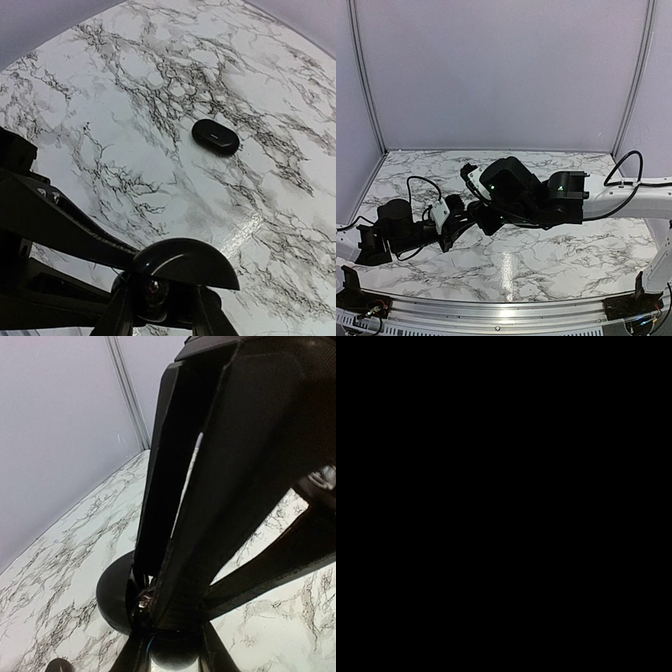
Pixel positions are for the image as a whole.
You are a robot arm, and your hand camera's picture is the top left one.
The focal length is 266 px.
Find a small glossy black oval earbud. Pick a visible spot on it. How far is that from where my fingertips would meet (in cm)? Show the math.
Where the fingertips would meet: at (163, 299), depth ≈ 9.4 cm
Small glossy black oval earbud: at (216, 136), depth ≈ 34.1 cm
Forward = object depth − fingertip depth = 34.1 − 9.4 = 24.7 cm
Right of the fingertips ≈ 7.1 cm
Down from the fingertips ≈ -8.8 cm
Straight-line distance = √(forward² + right² + down²) = √(24.7² + 7.1² + (-8.8)²) = 27.2 cm
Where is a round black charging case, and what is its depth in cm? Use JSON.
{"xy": [183, 263], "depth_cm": 9.2}
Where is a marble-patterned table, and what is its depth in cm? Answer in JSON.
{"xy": [306, 236], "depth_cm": 30.1}
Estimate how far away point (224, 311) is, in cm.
26.5
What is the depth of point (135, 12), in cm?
51.1
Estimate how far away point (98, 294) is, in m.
0.12
